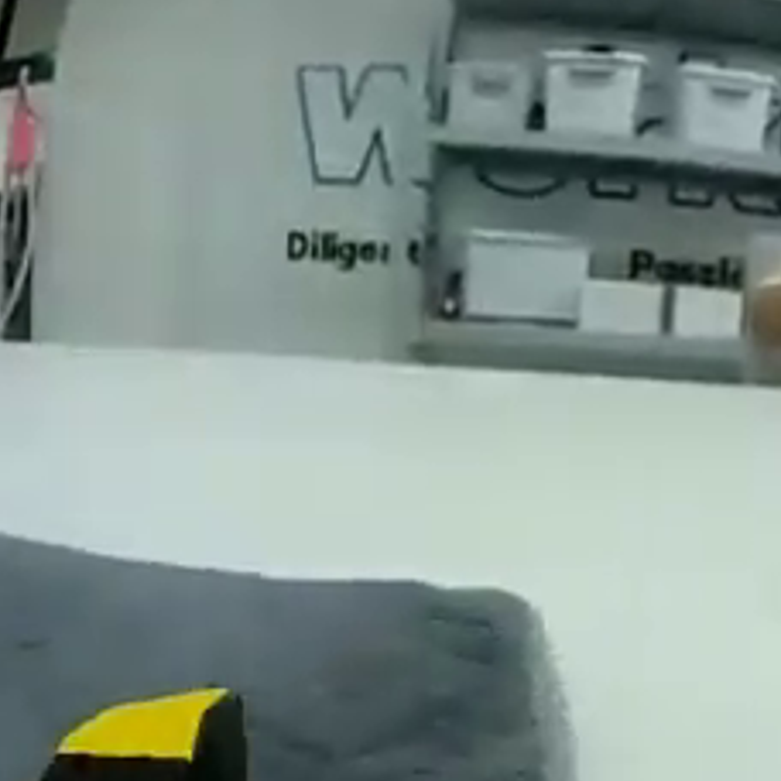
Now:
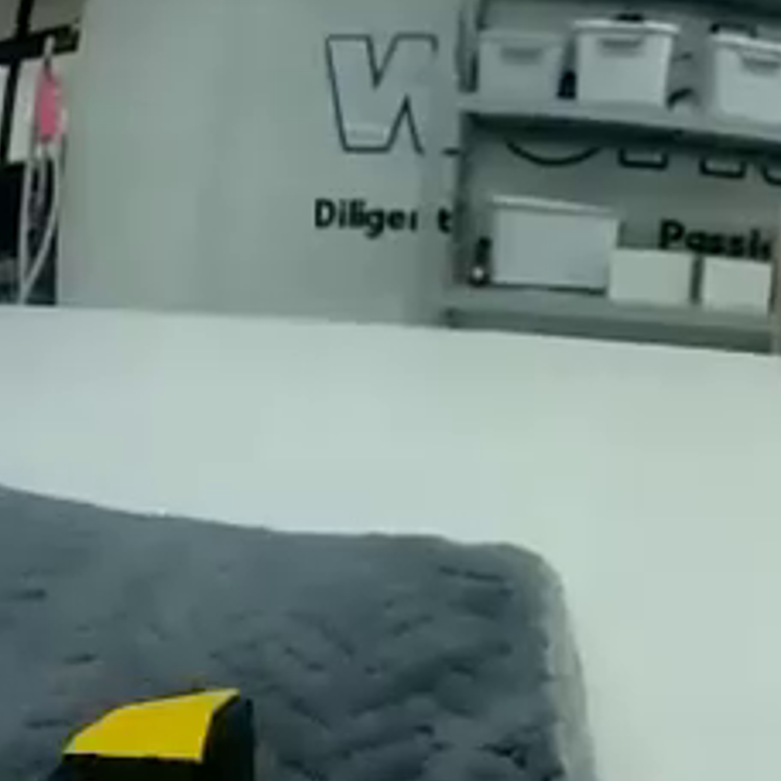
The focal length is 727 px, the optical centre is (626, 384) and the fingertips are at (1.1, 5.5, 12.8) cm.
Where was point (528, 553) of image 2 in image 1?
[513, 598]
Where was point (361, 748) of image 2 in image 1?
out of view
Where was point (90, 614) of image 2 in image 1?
[88, 663]
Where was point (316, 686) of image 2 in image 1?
[313, 729]
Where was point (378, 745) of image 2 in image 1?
out of view
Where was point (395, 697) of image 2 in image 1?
[391, 739]
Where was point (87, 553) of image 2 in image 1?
[81, 600]
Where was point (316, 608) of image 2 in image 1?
[309, 652]
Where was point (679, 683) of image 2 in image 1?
[661, 725]
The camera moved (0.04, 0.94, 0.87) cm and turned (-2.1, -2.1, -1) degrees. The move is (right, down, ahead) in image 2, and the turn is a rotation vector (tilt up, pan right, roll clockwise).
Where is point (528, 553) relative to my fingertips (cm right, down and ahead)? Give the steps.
Match in image 1: (513, 598)
Lens distortion: too large to triangulate
Depth by eye: about 26.1 cm
Right of the camera: about -3.6 cm
Down from the camera: about 6.2 cm
Offset = (right, down, depth) - fingertips = (-3.6, 6.2, 26.1) - (1.1, 5.5, 12.8) = (-4.7, 0.7, 13.3) cm
Would closing now pinch that exact spot? no
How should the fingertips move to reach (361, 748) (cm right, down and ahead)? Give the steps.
Match in image 1: out of view, so can't triangulate
Depth by eye: about 15.0 cm
Right of the camera: about -6.3 cm
Down from the camera: about 8.7 cm
Offset = (right, down, depth) - fingertips = (-6.3, 8.7, 15.0) - (1.1, 5.5, 12.8) = (-7.4, 3.2, 2.2) cm
Would closing now pinch that exact spot? no
